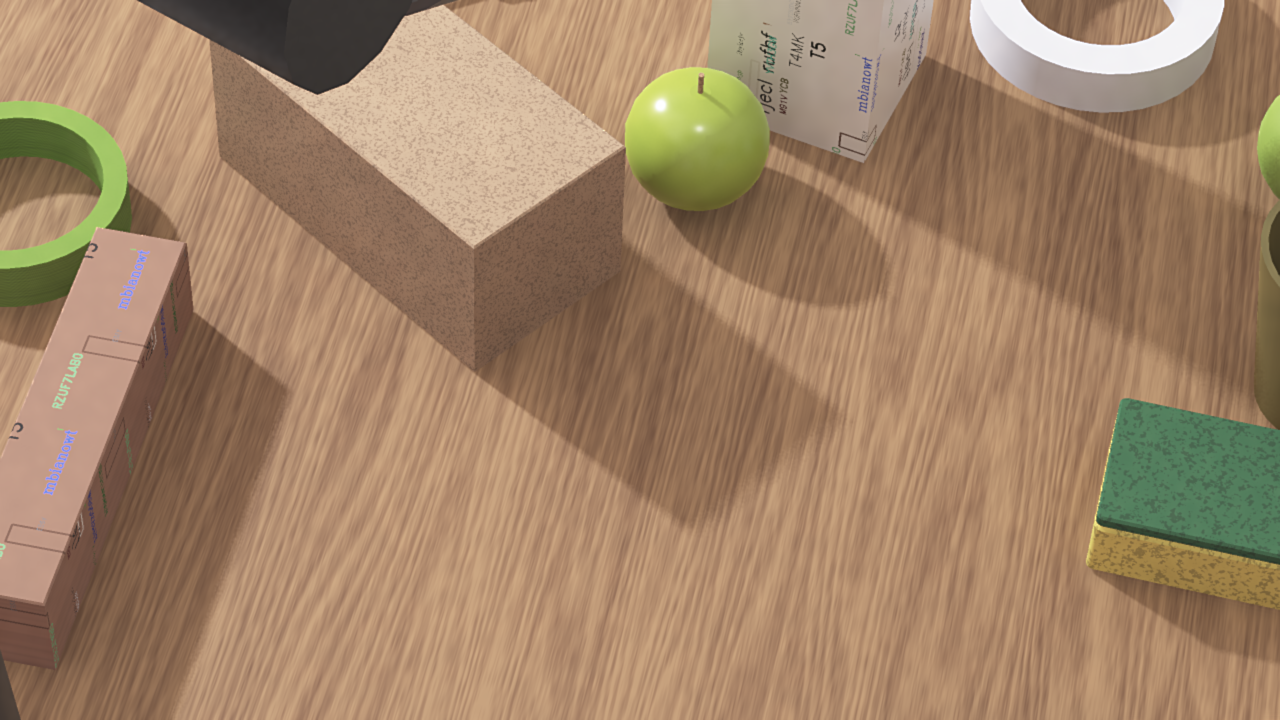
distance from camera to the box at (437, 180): 1.3 m
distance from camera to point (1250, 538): 1.3 m
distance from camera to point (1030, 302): 1.4 m
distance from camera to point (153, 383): 1.4 m
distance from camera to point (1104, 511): 1.3 m
